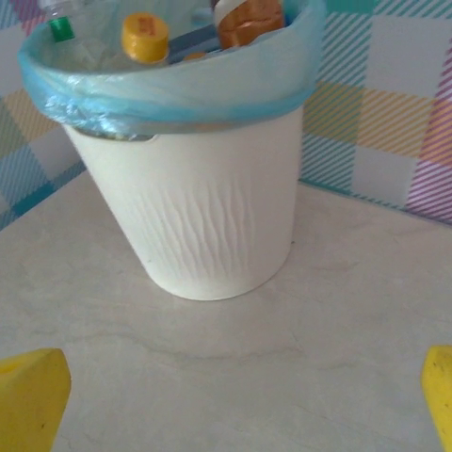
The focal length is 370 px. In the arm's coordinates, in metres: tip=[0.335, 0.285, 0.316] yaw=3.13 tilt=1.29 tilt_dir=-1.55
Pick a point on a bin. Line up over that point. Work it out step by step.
Bin: at (196, 198)
Going straight down, the gripper lands: below the picture
Gap right in the picture ≈ -0.053 m
Gap up in the picture ≈ 0.222 m
Picture right, in the arm's axes = (cos(yaw), sin(yaw)) = (cos(3.13), sin(3.13)) = (-1.000, 0.012)
Picture up, in the arm's axes = (-sin(yaw), cos(yaw)) = (-0.012, -1.000)
Move = gap right × picture right + gap up × picture up = -0.053 × (-1.000, 0.012) + 0.222 × (-0.012, -1.000) = (0.050, -0.223) m
Goal = tip + move = (0.335, 0.285) + (0.050, -0.223) = (0.385, 0.062) m
Distance to move = √(0.050² + (-0.223)²) = 0.229 m
Already lined up (within 0.02 m)? 0.229 ≥ 0.02, so no
